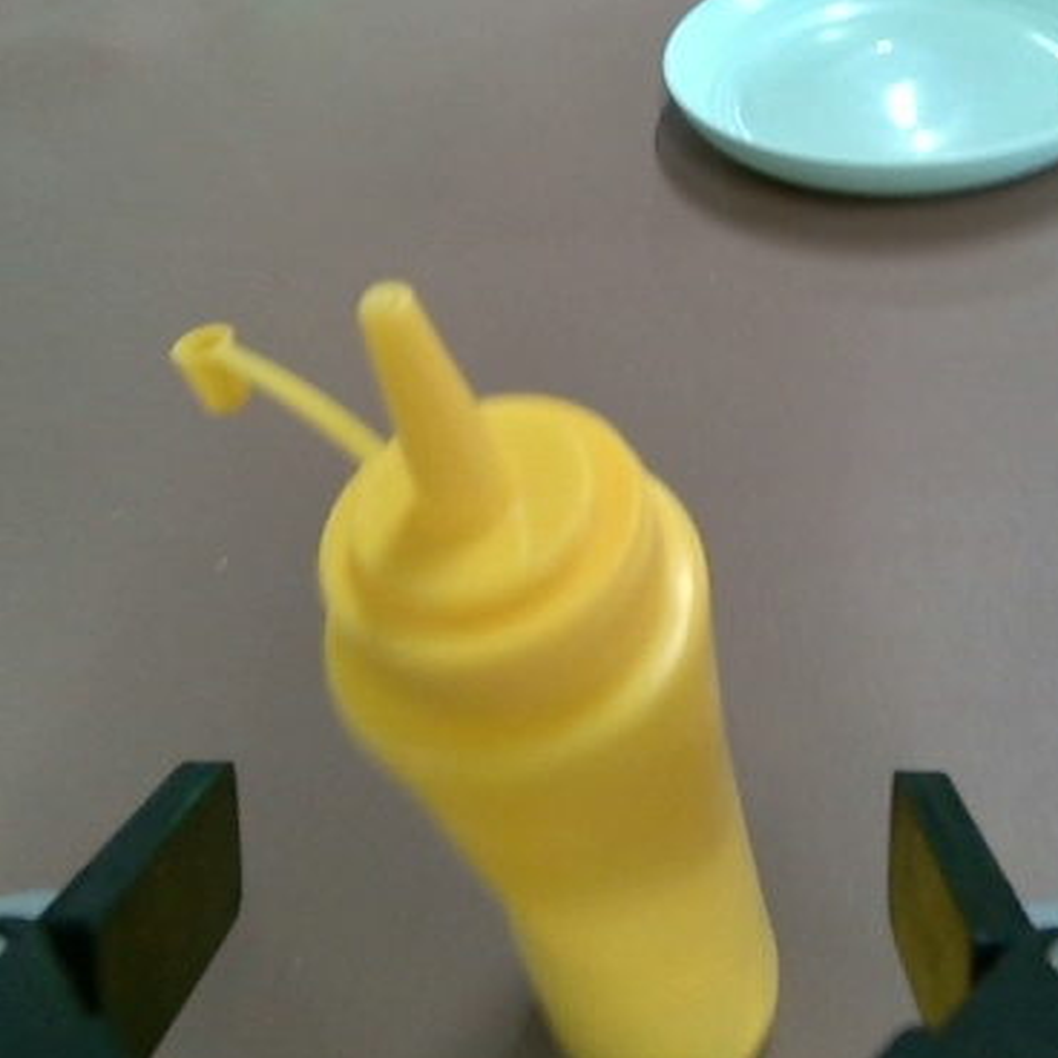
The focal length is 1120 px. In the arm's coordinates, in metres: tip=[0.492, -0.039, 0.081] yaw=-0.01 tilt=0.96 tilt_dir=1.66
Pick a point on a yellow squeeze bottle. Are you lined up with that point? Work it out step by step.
Yellow squeeze bottle: pixel (521, 668)
Spot straight below the gripper: (575, 792)
Error right in the picture ~ 0.006 m, ignoring height (the point only appears left of the landing spot because of the viewpoint)
Error up in the picture ~ -0.017 m, ignoring height (the point only appears above the landing spot because of the viewpoint)
Picture right, in the arm's axes = (cos(yaw), sin(yaw)) = (cos(-0.01), sin(-0.01)) = (1.000, -0.010)
Picture up, in the arm's axes = (-sin(yaw), cos(yaw)) = (0.010, 1.000)
Move = error right * picture right + error up * picture up = 0.006 * (1.000, -0.010) + (-0.017) * (0.010, 1.000) = (0.006, -0.017) m
Goal = tip + move = (0.492, -0.039) + (0.006, -0.017) = (0.498, -0.056) m
Length of the move = sqrt(0.006**2 + (-0.017)**2) = 0.018 m
Lined up (within 0.02 m)? 0.018 < 0.02, so yes
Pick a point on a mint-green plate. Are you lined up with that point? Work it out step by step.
Mint-green plate: pixel (907, 64)
Spot straight below the gripper: (575, 792)
Error right in the picture ~ 0.115 m
Error up in the picture ~ 0.360 m
Picture right, in the arm's axes = (cos(yaw), sin(yaw)) = (cos(-0.01), sin(-0.01)) = (1.000, -0.010)
Picture up, in the arm's axes = (-sin(yaw), cos(yaw)) = (0.010, 1.000)
Move = error right * picture right + error up * picture up = 0.115 * (1.000, -0.010) + 0.360 * (0.010, 1.000) = (0.119, 0.359) m
Goal = tip + move = (0.492, -0.039) + (0.119, 0.359) = (0.611, 0.320) m
Length of the move = sqrt(0.119**2 + 0.359**2) = 0.378 m
Lined up (within 0.02 m)? 0.378 >= 0.02, so no
